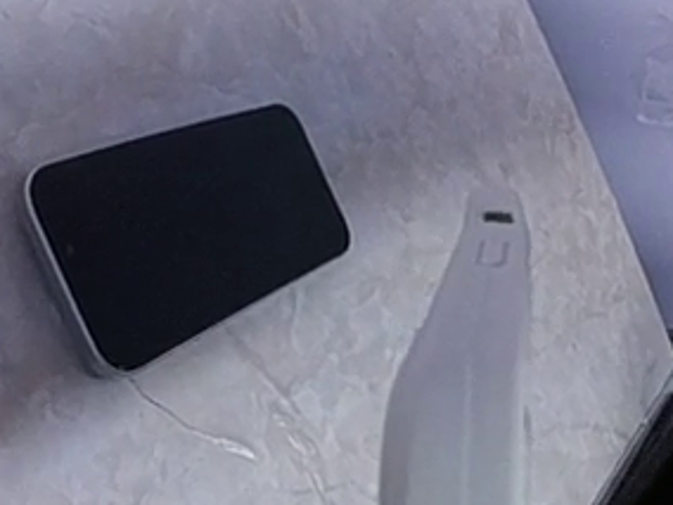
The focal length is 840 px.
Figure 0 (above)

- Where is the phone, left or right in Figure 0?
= left
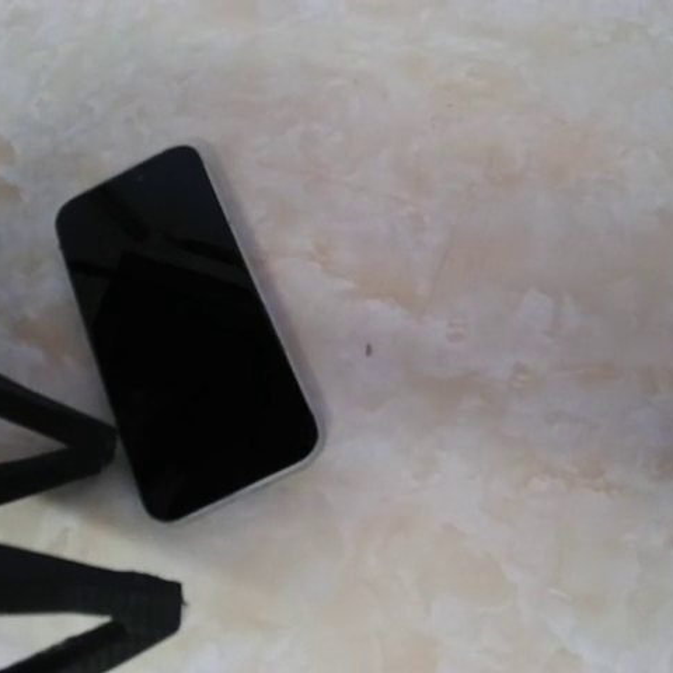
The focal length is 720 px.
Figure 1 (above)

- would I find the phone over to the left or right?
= left
